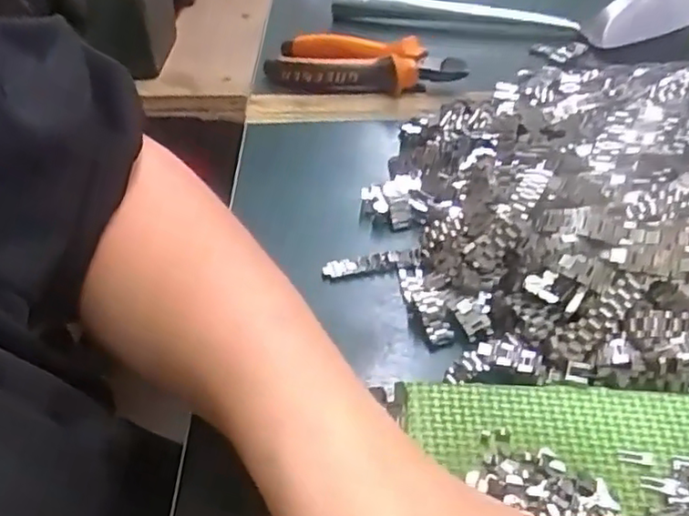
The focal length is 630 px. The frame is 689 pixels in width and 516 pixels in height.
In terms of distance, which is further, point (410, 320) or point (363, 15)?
point (363, 15)

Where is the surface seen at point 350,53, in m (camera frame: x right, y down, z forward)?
(0.002, -0.157, 0.528)

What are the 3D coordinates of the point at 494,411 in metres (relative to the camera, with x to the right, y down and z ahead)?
(0.067, 0.071, 0.286)

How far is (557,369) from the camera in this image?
311 millimetres

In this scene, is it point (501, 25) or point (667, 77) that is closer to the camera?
point (667, 77)

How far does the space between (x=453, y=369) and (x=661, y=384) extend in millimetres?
93

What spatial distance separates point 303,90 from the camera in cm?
52.1

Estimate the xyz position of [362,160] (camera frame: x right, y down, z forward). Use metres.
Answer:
(0.010, -0.064, 0.455)

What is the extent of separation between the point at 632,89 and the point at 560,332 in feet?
0.645

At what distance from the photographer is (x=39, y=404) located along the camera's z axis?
0.592 feet

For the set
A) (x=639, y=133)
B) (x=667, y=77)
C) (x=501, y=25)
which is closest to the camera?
(x=639, y=133)

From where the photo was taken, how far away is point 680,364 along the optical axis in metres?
0.304

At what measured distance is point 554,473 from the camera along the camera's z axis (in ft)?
0.856

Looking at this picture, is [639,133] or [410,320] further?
[639,133]

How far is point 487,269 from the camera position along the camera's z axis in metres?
0.333

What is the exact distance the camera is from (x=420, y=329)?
331mm

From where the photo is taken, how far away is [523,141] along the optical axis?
0.406m

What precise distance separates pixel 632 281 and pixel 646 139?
0.338 feet

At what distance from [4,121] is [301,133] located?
11.51 inches

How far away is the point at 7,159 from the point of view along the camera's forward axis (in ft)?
0.692

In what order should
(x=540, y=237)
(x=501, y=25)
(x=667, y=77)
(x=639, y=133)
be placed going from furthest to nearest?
(x=501, y=25)
(x=667, y=77)
(x=639, y=133)
(x=540, y=237)

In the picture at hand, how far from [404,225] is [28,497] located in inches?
10.98

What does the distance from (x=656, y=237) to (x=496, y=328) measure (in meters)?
0.084
